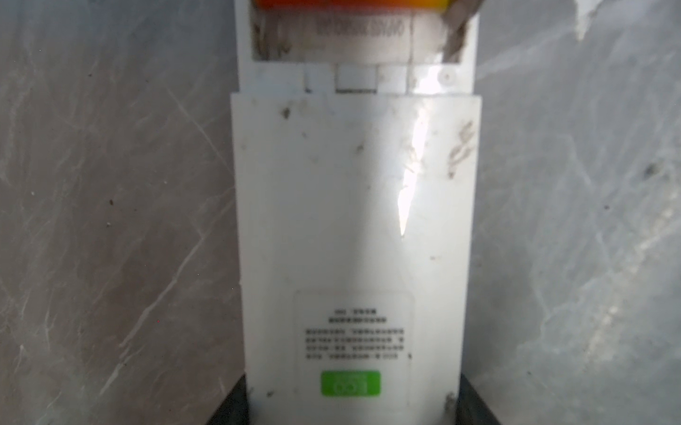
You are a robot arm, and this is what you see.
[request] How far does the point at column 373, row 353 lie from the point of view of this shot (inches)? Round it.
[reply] Looks like 3 in.
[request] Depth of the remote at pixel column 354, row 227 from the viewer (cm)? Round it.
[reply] I'd estimate 7 cm.
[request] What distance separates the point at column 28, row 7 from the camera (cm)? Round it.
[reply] Looks like 13 cm.
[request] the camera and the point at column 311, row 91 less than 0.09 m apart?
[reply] yes
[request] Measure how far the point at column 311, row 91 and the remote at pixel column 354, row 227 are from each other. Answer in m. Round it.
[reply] Straight line: 0.03 m.
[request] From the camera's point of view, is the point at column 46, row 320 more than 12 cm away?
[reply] yes
